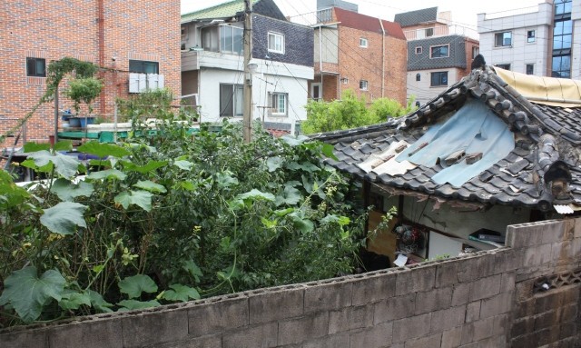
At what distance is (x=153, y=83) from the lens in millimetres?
23297

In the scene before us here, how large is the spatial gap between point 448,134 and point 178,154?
4.57 m

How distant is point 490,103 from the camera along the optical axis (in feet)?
25.6

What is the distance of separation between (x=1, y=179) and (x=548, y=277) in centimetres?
543

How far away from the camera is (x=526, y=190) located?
5969 millimetres

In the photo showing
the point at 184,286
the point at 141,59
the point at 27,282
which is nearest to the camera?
the point at 27,282

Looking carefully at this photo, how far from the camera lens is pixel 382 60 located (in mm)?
38469

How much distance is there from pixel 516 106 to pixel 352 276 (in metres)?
4.83

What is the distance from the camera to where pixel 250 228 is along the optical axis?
470 centimetres

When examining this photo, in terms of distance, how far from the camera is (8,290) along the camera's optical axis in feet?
10.5

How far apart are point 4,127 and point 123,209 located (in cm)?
1790

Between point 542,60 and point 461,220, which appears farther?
point 542,60

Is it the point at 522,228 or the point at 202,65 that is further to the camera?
the point at 202,65

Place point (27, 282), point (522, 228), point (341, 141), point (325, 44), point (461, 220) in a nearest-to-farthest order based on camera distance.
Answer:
point (27, 282), point (522, 228), point (461, 220), point (341, 141), point (325, 44)

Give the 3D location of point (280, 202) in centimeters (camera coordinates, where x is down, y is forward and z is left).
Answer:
(33, 602, 12)

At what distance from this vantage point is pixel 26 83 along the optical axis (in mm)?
19875

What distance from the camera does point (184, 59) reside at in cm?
2562

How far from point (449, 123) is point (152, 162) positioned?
5.65 meters

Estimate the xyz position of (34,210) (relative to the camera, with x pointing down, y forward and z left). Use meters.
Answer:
(0.24, 3.42, 1.72)

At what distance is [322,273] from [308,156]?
9.78 ft

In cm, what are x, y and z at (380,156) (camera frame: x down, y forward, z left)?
(-28, 834, -148)

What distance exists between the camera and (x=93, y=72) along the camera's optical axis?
65.0 ft

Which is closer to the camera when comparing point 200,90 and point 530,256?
point 530,256
